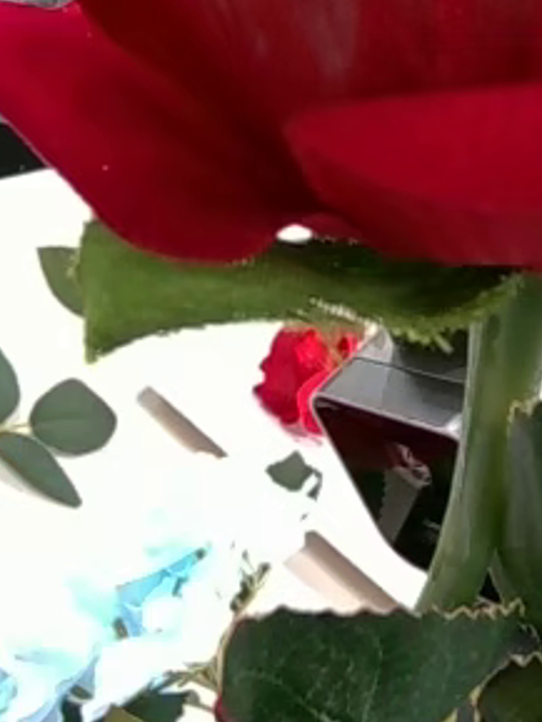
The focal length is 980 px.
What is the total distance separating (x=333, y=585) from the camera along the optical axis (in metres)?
0.619

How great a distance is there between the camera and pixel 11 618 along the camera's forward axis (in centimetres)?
45.1

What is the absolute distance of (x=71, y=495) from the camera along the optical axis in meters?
0.530

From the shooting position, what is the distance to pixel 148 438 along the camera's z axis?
2.025 ft

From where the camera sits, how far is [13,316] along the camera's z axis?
24.62 inches

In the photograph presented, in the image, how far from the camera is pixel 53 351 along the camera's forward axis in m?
0.625

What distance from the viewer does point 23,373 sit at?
1.928ft

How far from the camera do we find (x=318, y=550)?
63.8 cm

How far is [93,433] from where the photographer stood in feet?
1.892
